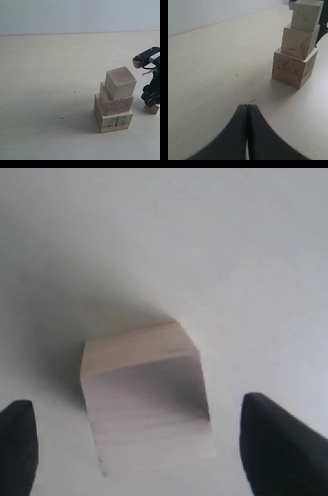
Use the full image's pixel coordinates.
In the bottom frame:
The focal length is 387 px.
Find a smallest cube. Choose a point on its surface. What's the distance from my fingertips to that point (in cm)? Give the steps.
Where the fingertips would meet: pixel (136, 426), depth: about 12.0 cm
Smallest cube: pixel (145, 399), depth: about 12.6 cm
Forward = object depth - fingertip depth = 12.6 - 12.0 = 0.6 cm
Right of the fingertips: about 0.3 cm
Down from the fingertips: about -0.7 cm
Straight-line distance = sqrt(forward^2 + right^2 + down^2) = sqrt(0.6^2 + 0.3^2 + (-0.7)^2) = 1.0 cm
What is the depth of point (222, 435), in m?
0.18
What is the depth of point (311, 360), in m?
0.17
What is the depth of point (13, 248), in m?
0.15
